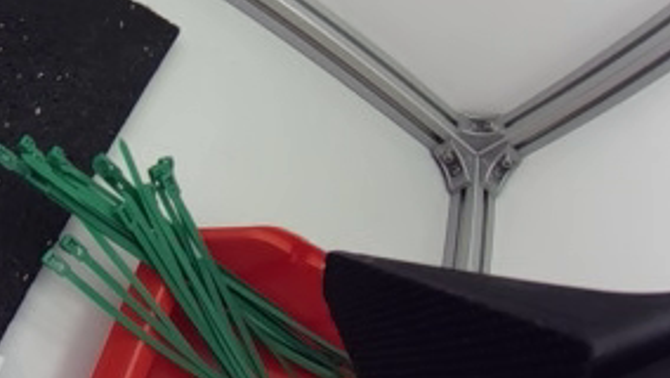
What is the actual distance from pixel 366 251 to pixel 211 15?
0.880ft

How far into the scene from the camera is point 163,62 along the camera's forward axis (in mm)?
428

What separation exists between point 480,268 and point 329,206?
18.5cm

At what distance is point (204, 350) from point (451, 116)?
39.8 cm

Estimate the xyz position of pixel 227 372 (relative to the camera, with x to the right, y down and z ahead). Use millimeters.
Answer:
(-62, 118, 325)

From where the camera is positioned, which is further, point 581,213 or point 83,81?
point 581,213

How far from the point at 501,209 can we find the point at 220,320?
0.385 metres

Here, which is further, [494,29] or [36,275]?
[494,29]

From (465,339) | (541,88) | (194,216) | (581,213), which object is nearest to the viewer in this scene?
(465,339)

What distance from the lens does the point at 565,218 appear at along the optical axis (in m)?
0.507

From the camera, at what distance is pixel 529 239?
1.754 feet

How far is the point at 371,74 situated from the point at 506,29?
15.3 centimetres

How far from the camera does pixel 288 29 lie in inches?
20.72

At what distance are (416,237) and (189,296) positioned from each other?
30.9cm

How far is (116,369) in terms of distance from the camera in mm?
266

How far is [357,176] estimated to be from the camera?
20.96 inches

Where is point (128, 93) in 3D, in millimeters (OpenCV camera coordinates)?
(-156, -73, 382)

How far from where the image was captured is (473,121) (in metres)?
0.620

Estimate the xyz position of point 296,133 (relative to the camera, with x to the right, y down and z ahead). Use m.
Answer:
(-0.036, -0.051, 0.499)

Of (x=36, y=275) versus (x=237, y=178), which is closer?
(x=36, y=275)

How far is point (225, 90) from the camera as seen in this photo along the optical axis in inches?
18.14

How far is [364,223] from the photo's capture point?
0.516 meters

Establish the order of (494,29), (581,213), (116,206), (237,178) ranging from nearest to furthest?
(116,206), (237,178), (581,213), (494,29)
